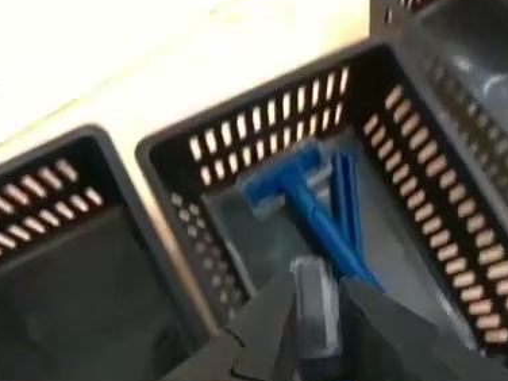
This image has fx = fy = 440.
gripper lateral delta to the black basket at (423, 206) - Right by 0.055 metres
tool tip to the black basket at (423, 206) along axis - 0.090 metres
